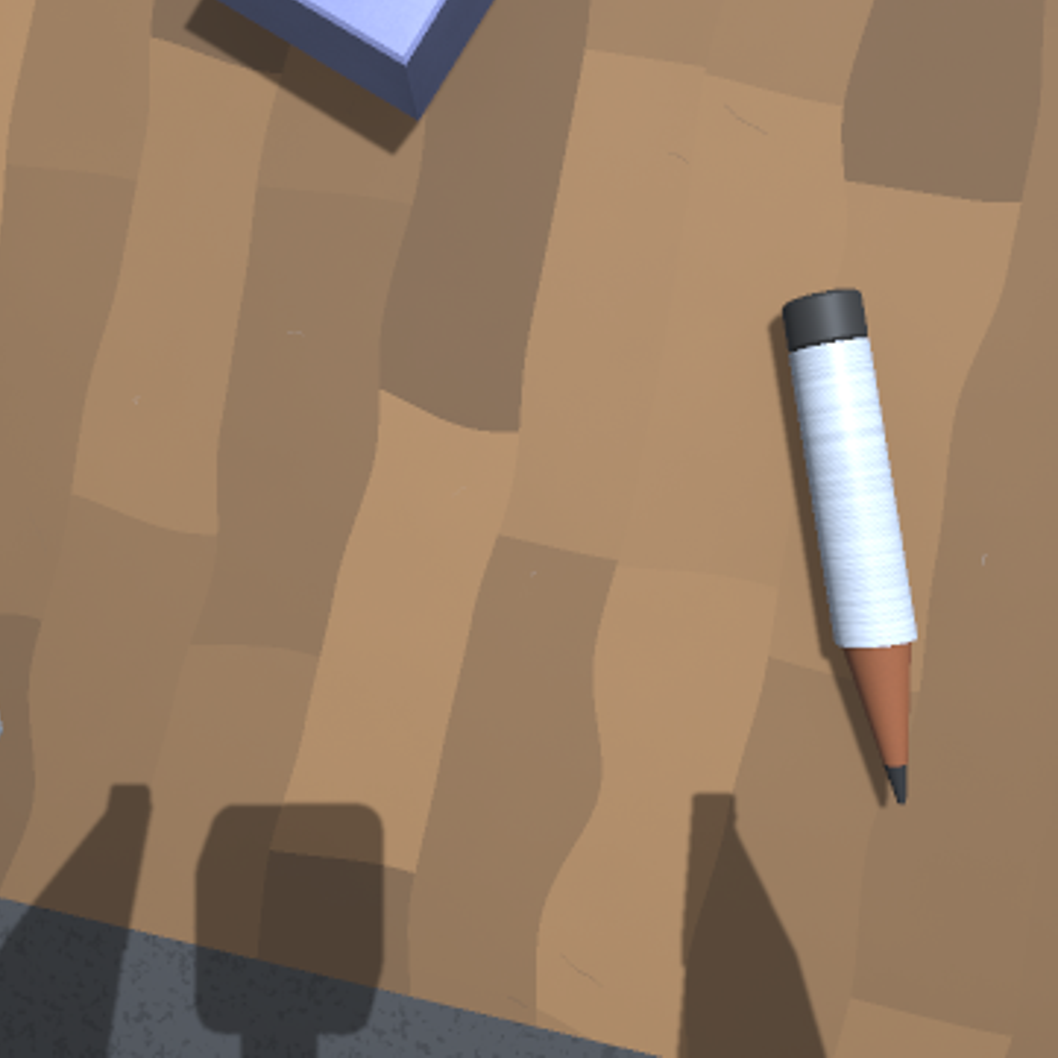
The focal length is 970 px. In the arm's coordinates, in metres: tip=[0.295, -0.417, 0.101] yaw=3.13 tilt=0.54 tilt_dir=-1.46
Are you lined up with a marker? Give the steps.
Marker: pixel (854, 511)
Going straight down, the gripper lands at: (521, 595)
Offset right in the picture ≈ 0.068 m
Offset up in the picture ≈ 0.020 m
Picture right, in the arm's axes = (cos(yaw), sin(yaw)) = (cos(3.13), sin(3.13)) = (-1.000, 0.012)
Picture up, in the arm's axes = (-sin(yaw), cos(yaw)) = (-0.012, -1.000)
Move = offset right × picture right + offset up × picture up = 0.068 × (-1.000, 0.012) + 0.020 × (-0.012, -1.000) = (-0.068, -0.019) m
Target = tip + move = (0.295, -0.417) + (-0.068, -0.019) = (0.227, -0.436) m
Distance to move = √((-0.068)² + (-0.019)²) = 0.071 m
Lined up (within 0.02 m)? 0.071 ≥ 0.02, so no
